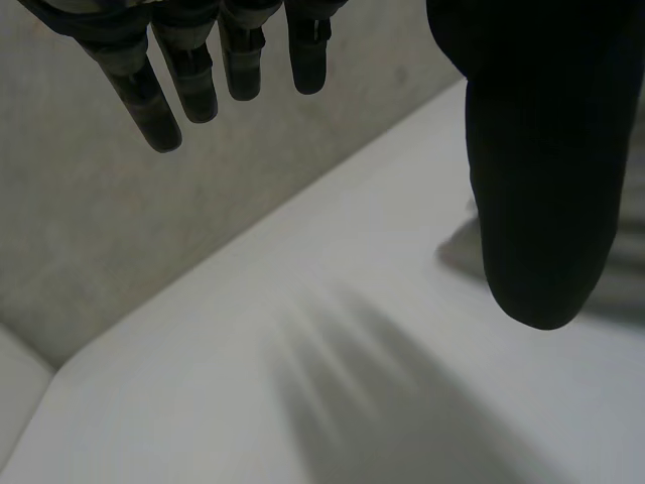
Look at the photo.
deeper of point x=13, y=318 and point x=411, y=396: point x=13, y=318
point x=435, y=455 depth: 0.183 meters
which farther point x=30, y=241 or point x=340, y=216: point x=30, y=241
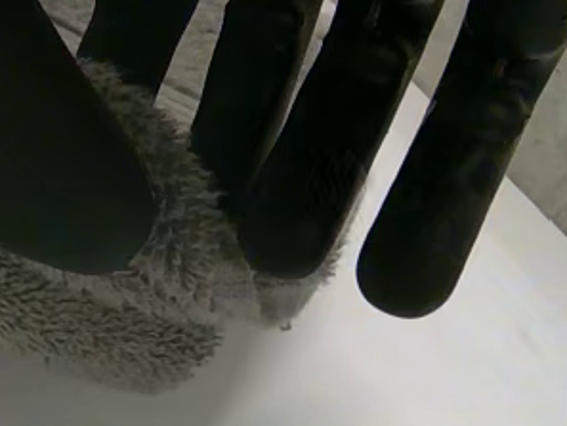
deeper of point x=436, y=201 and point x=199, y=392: point x=199, y=392
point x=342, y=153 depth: 0.131 meters
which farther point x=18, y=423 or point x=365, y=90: point x=18, y=423
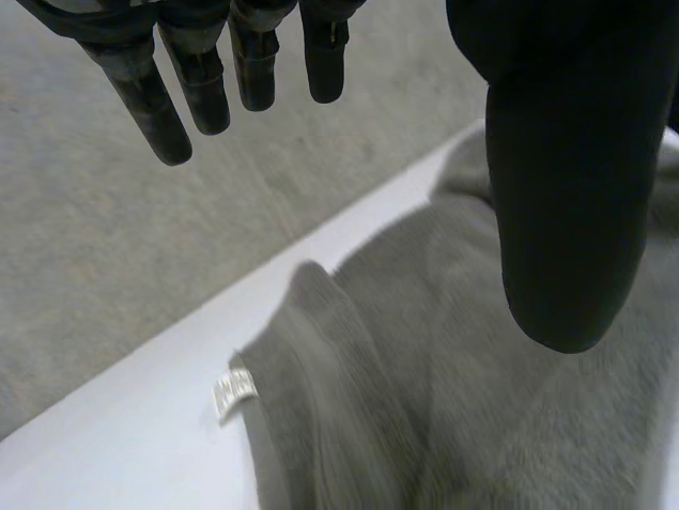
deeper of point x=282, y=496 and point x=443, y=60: point x=443, y=60
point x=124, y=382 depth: 0.570 meters
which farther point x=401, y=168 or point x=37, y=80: point x=401, y=168
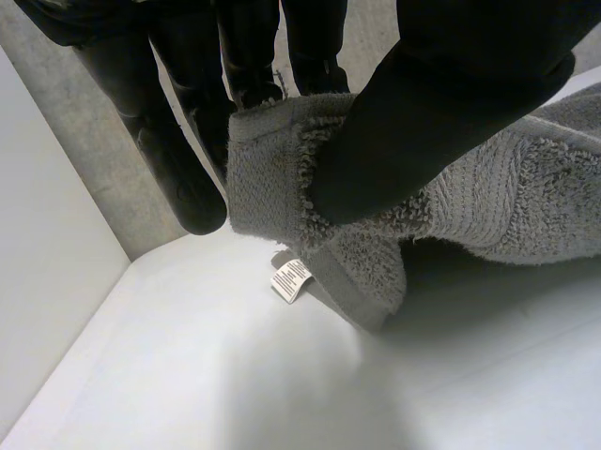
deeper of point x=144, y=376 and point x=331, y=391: point x=144, y=376
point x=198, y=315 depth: 0.376 meters
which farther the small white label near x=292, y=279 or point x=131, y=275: point x=131, y=275
